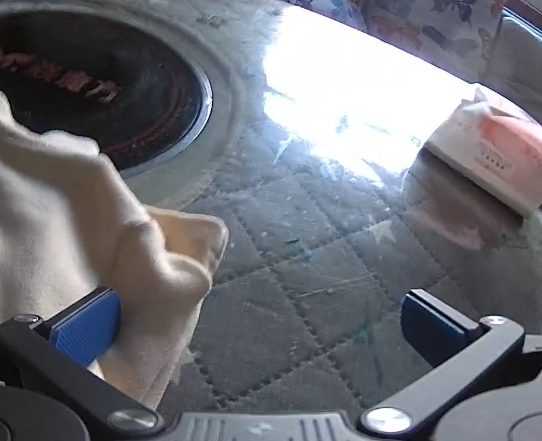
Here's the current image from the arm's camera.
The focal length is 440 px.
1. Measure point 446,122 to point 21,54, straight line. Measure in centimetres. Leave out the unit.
35.0
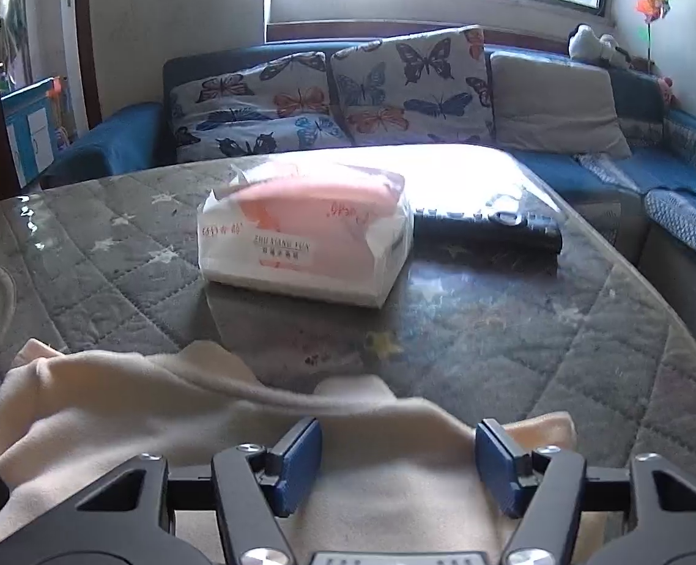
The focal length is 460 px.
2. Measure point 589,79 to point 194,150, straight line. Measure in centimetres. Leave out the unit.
162.9
